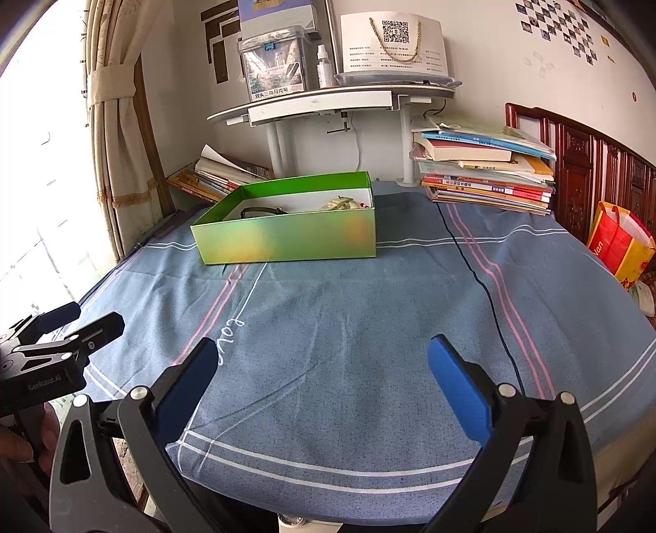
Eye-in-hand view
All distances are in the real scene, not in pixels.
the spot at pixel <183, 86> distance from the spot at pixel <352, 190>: 66.3 centimetres.
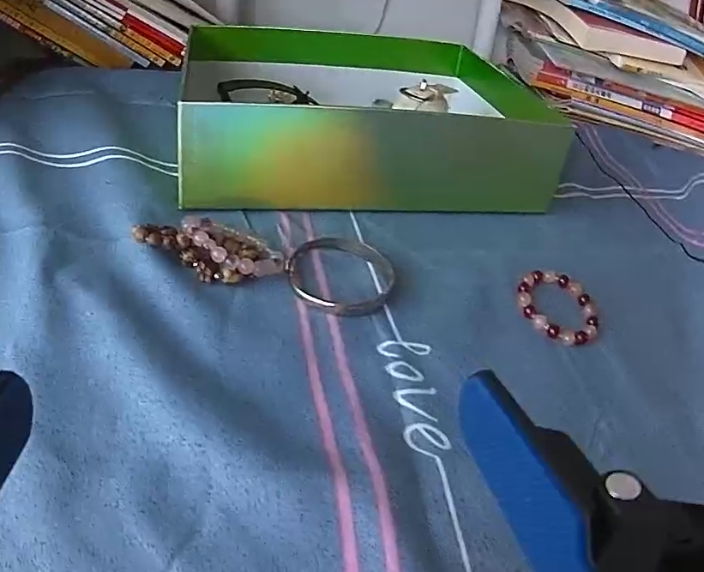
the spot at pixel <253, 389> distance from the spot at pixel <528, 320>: 16.1 centimetres.
